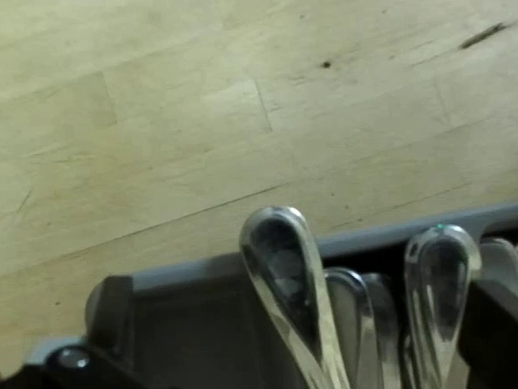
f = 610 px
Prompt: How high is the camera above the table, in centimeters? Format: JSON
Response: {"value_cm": 25.3}

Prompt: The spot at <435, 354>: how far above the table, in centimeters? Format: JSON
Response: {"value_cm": 4.2}

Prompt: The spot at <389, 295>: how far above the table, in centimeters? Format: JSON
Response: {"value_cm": 3.6}

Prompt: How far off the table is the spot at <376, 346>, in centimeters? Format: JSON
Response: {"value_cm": 4.3}

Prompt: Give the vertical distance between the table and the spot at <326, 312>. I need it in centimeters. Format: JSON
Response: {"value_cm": 5.1}

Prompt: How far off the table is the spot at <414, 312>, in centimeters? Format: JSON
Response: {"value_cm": 4.1}

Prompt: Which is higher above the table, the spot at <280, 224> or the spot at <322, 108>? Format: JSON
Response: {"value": "spot at <280, 224>"}

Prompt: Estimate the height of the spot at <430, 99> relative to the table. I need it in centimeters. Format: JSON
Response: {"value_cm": 0.0}

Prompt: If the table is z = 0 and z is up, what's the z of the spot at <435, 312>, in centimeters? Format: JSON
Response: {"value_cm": 4.3}

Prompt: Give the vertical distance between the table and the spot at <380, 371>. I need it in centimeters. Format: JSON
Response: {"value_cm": 4.1}

